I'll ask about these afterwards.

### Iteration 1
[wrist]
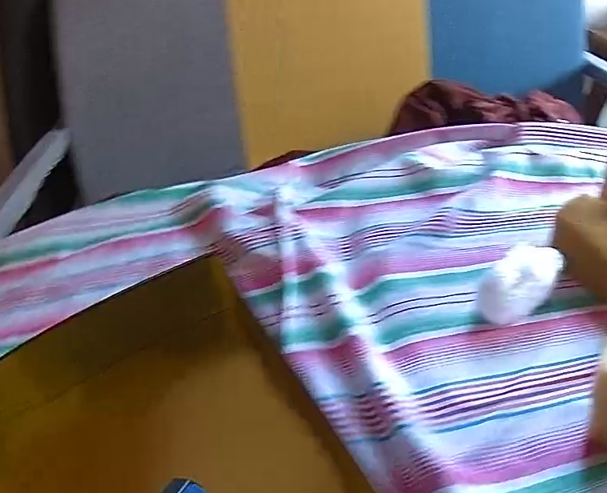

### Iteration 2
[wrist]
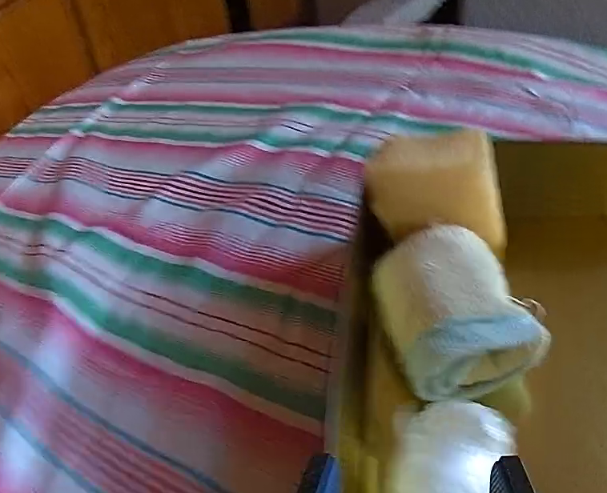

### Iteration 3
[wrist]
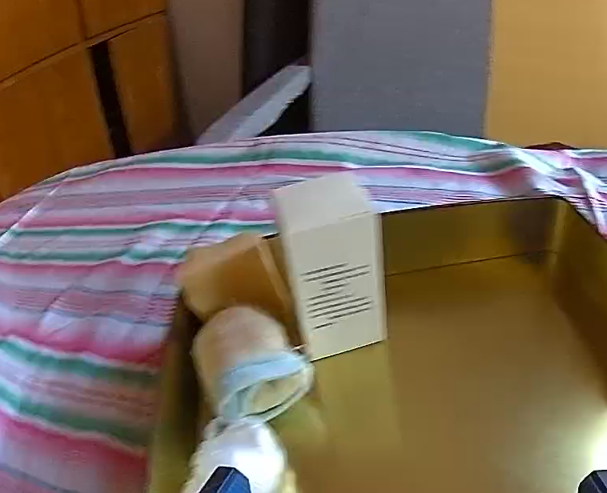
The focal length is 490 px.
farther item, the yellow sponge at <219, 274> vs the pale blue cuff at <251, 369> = yellow sponge
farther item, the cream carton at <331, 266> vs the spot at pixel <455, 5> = spot at pixel <455, 5>
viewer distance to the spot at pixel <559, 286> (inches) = 12.6
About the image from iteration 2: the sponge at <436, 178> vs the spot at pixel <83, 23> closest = sponge at <436, 178>
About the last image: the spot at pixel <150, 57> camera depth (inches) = 48.9
